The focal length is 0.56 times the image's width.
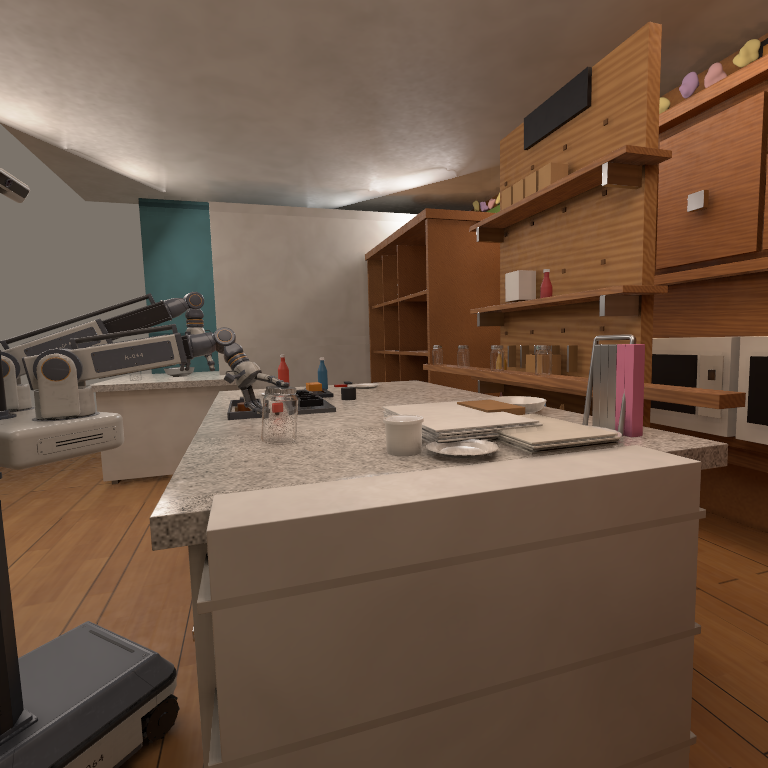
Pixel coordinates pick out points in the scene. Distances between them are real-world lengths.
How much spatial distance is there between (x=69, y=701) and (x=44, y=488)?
3521 millimetres

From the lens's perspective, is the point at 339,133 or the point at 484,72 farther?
the point at 339,133

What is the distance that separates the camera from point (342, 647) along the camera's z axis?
2.472 ft

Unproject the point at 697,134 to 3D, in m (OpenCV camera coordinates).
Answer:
(1.886, -1.501, 2.689)

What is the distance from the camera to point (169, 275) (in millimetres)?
5272

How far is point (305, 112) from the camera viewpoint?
332.6 cm

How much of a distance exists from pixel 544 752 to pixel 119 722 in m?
1.154

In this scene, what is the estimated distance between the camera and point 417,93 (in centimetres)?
311.1

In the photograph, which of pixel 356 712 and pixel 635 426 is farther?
pixel 635 426

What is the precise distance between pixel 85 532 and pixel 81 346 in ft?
7.258

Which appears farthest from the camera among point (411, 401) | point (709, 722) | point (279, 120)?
point (279, 120)

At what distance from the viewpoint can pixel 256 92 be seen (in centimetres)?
304.5

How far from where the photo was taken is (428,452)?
114.7 centimetres

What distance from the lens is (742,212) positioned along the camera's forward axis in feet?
8.113

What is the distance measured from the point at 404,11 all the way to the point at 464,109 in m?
1.131

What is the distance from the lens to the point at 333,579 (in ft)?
2.424

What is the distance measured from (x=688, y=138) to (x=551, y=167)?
117.1cm

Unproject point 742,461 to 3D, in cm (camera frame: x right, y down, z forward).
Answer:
(207.1, 44.8, 258.1)

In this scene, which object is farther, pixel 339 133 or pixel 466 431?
pixel 339 133

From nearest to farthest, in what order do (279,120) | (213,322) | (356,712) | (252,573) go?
(252,573), (356,712), (279,120), (213,322)

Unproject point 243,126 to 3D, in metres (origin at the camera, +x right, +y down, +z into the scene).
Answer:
(-1.104, -2.024, 3.512)

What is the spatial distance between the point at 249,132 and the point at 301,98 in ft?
2.297

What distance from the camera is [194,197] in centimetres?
515.0
